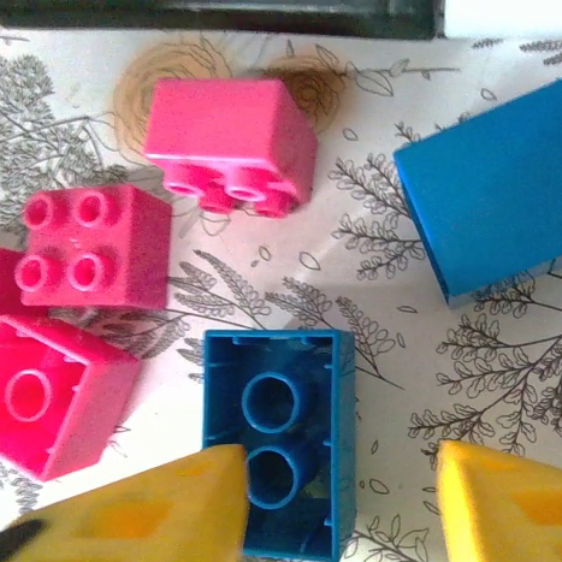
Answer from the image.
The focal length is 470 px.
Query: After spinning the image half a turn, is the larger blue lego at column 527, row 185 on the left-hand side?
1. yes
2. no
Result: 1
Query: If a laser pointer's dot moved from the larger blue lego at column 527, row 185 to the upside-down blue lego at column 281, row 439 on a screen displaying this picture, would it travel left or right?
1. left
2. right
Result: 1
